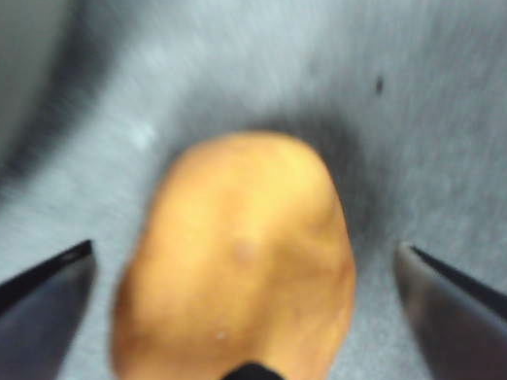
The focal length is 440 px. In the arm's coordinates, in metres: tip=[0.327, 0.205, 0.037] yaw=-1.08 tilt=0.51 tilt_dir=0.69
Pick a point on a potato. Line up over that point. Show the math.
Potato: at (239, 264)
Spot straight below the gripper: (245, 251)
Gap right in the image ≈ 0.002 m
Gap up in the image ≈ -0.001 m
Image right, in the arm's axes = (cos(yaw), sin(yaw)) = (cos(-1.08), sin(-1.08)) = (0.471, -0.882)
Image up, in the arm's axes = (-sin(yaw), cos(yaw)) = (0.882, 0.471)
Move = gap right × image right + gap up × image up = 0.002 × (0.471, -0.882) + (-0.001) × (0.882, 0.471) = (0.000, -0.002) m
Target = tip + move = (0.327, 0.205) + (0.000, -0.002) = (0.327, 0.203) m
Length of the move = √(0.000² + (-0.002)²) = 0.002 m
Lined up to begin with (within 0.02 m)? 0.002 < 0.02, so yes
